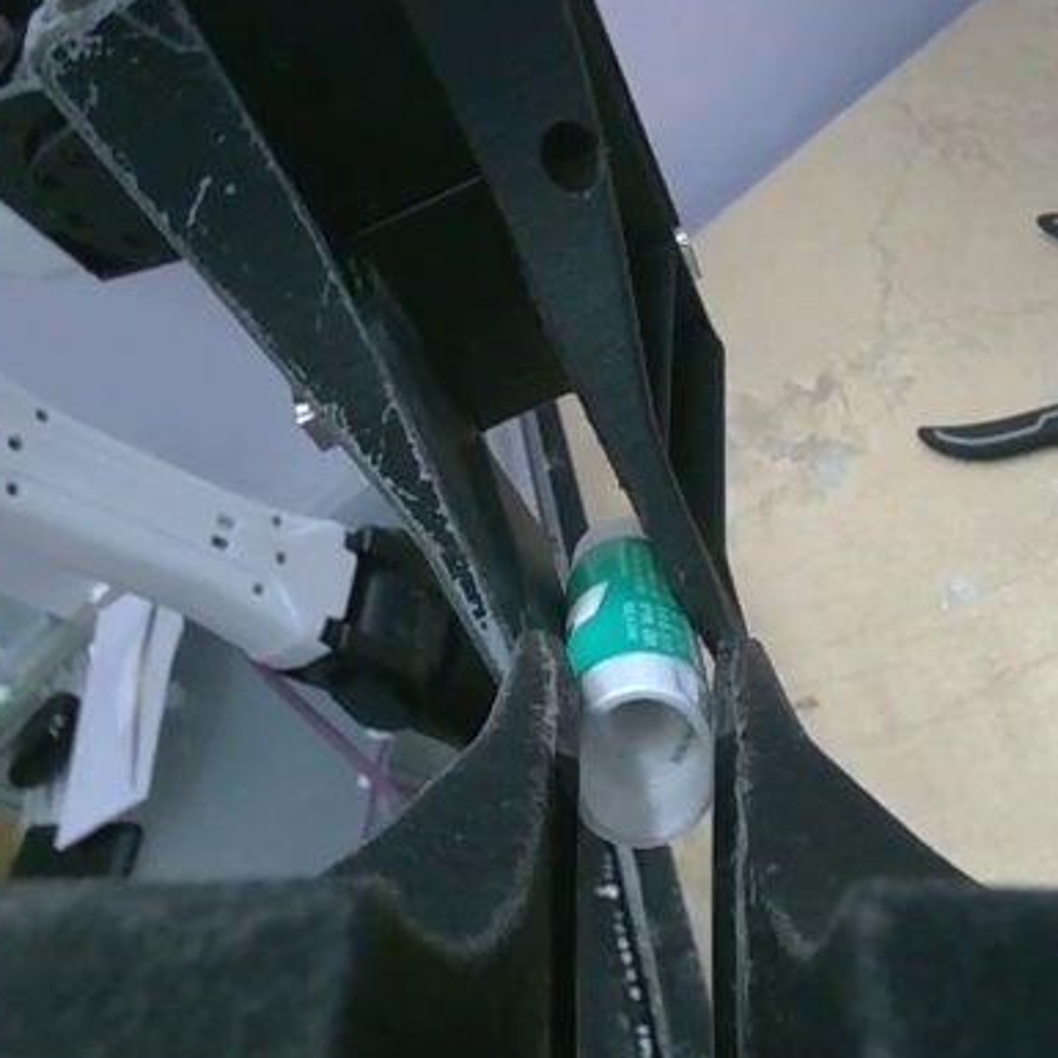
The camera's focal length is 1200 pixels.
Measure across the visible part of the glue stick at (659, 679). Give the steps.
Physical size: about 1.5 cm
Opposite edges: (581, 685), (702, 677)
Size in the image = sqrt((702 - 581)^2 + (685 - 677)^2) = 121 px
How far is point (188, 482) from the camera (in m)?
0.524
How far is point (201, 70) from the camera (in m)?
0.153
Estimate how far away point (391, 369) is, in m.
0.167
